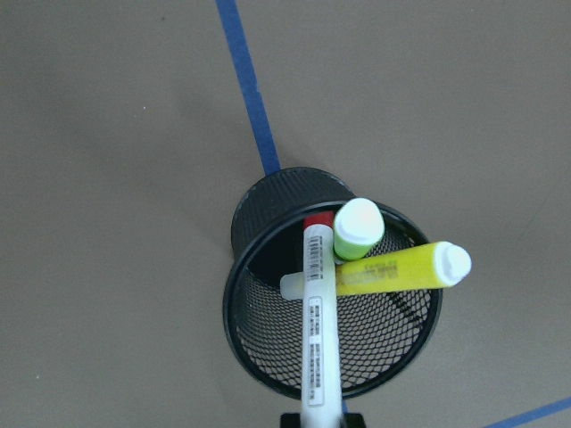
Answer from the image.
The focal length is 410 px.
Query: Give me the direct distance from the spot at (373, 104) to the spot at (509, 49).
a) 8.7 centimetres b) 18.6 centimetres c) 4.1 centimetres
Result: a
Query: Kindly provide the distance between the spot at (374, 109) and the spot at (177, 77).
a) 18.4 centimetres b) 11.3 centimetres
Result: b
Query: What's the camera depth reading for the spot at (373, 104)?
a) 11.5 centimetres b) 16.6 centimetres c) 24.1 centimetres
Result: c
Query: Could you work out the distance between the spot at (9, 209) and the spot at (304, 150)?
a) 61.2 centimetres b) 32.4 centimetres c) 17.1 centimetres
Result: c
